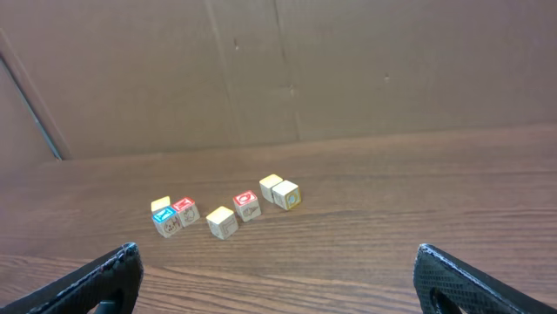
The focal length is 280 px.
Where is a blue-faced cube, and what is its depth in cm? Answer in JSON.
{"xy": [165, 217], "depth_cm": 42.0}
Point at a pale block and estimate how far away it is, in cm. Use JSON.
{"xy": [221, 218], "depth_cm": 39.0}
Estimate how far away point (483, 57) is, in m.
0.480
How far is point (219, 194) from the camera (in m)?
0.506
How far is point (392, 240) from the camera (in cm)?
32.9
